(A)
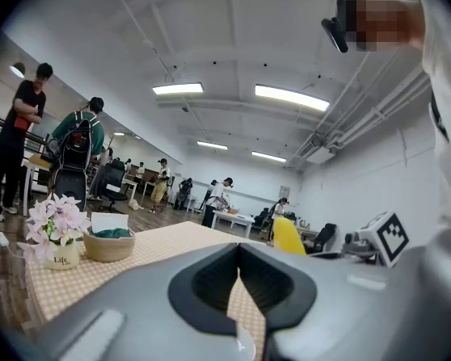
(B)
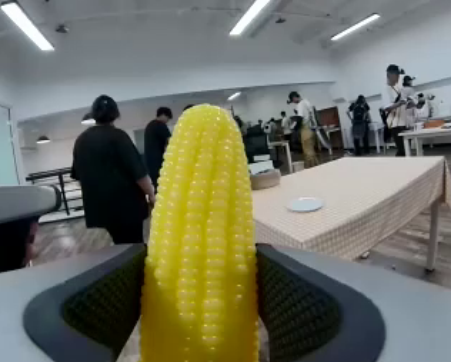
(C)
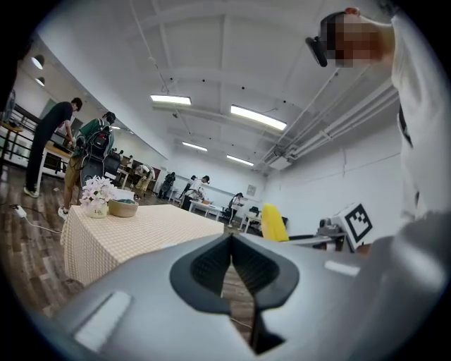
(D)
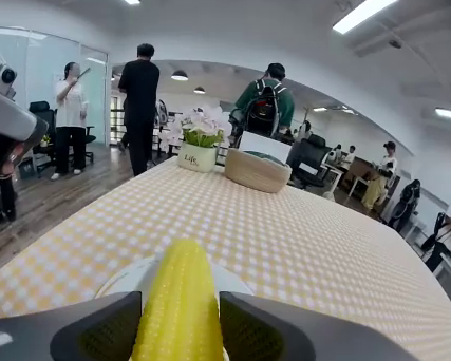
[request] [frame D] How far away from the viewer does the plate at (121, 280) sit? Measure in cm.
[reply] About 11 centimeters.
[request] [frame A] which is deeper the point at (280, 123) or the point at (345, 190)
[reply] The point at (280, 123).
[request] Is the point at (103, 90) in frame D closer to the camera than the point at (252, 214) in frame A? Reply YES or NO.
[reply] YES.
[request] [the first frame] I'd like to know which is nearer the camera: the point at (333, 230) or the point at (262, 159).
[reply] The point at (333, 230).
